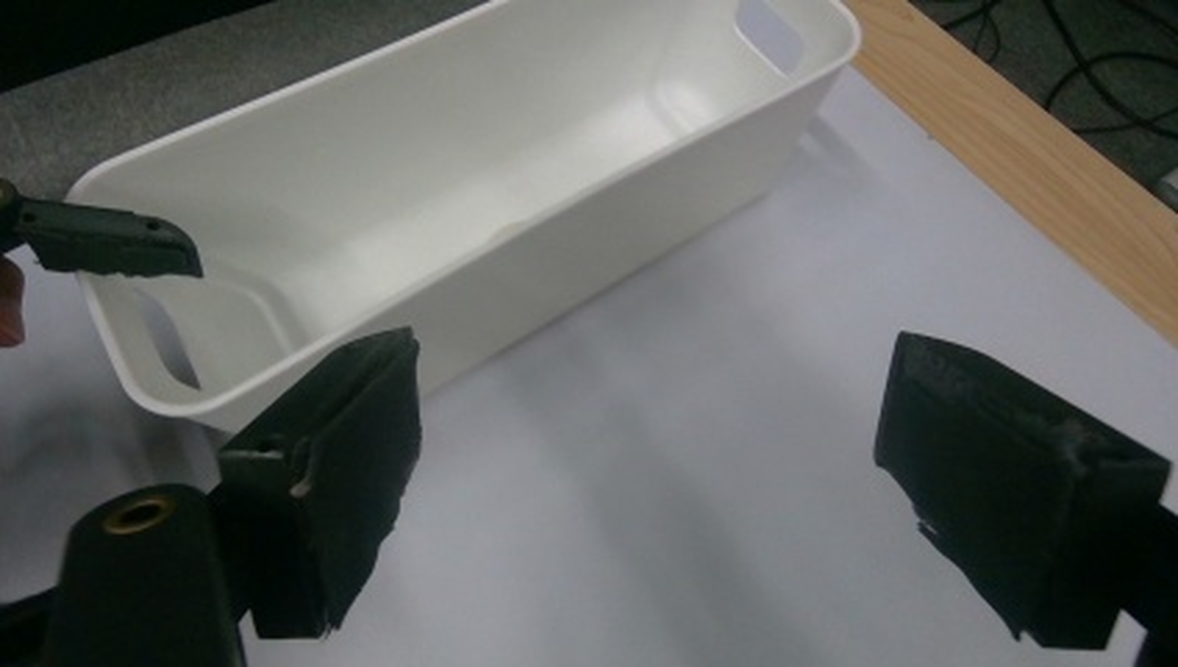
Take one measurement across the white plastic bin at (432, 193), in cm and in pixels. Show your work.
Real size ≈ 27.5 cm
Opposite edges: (107, 342), (857, 31)
Size in pixels = √((857 - 107)² + (342 - 31)²) = 812 px
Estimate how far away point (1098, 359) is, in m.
0.28
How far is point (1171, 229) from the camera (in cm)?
33.7
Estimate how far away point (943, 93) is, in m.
0.37
